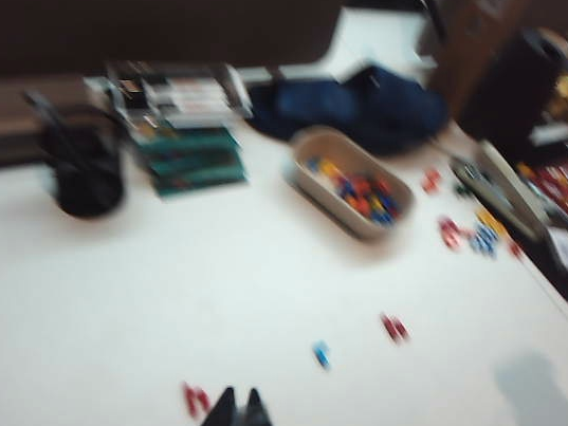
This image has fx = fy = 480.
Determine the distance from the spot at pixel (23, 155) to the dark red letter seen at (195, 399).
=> I'd say 39.1 centimeters.
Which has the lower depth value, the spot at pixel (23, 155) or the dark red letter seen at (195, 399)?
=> Looks like the dark red letter seen at (195, 399).
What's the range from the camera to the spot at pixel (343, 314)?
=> Around 58.4 centimeters.
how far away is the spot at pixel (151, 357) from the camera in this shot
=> Roughly 50.1 centimeters from the viewpoint.
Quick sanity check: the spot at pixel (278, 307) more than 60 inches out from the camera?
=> No
